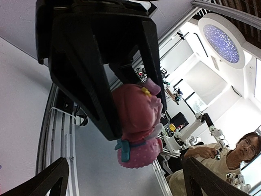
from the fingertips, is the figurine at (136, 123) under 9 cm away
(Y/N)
Y.
